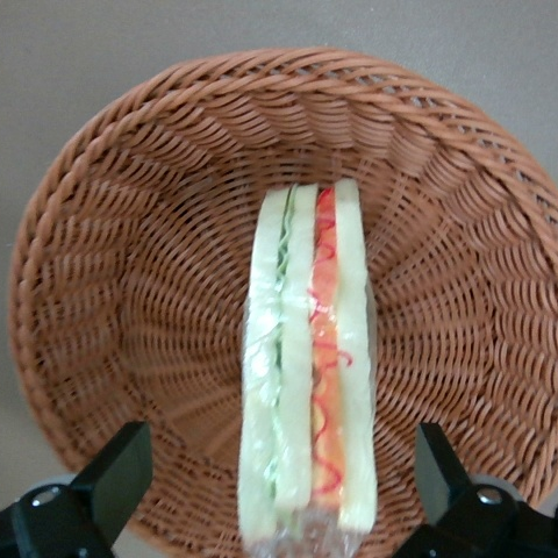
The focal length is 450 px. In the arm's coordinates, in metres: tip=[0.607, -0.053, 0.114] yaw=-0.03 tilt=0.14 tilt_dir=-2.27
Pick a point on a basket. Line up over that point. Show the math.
Basket: at (120, 233)
Where the gripper would land: (287, 429)
Error right in the picture ≈ -0.106 m
Error up in the picture ≈ 0.056 m
Picture right, in the arm's axes = (cos(yaw), sin(yaw)) = (cos(-0.03), sin(-0.03)) = (1.000, -0.030)
Picture up, in the arm's axes = (-sin(yaw), cos(yaw)) = (0.030, 1.000)
Move = error right · picture right + error up · picture up = -0.106 · (1.000, -0.030) + 0.056 · (0.030, 1.000) = (-0.104, 0.059) m
Target = tip + move = (0.607, -0.053) + (-0.104, 0.059) = (0.503, 0.006) m
Distance to move = √((-0.104)² + 0.059²) = 0.120 m
Lined up before the move (within 0.02 m)? 0.120 ≥ 0.02, so no
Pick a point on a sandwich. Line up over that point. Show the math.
Sandwich: at (308, 372)
Where the gripper would land: (287, 429)
Error right in the picture ≈ 0.006 m
Error up in the picture ≈ 0.017 m
Picture right, in the arm's axes = (cos(yaw), sin(yaw)) = (cos(-0.03), sin(-0.03)) = (1.000, -0.030)
Picture up, in the arm's axes = (-sin(yaw), cos(yaw)) = (0.030, 1.000)
Move = error right · picture right + error up · picture up = 0.006 · (1.000, -0.030) + 0.017 · (0.030, 1.000) = (0.007, 0.017) m
Target = tip + move = (0.607, -0.053) + (0.007, 0.017) = (0.614, -0.036) m
Distance to move = √(0.007² + 0.017²) = 0.018 m
Lined up before the move (within 0.02 m)? 0.018 < 0.02, so yes
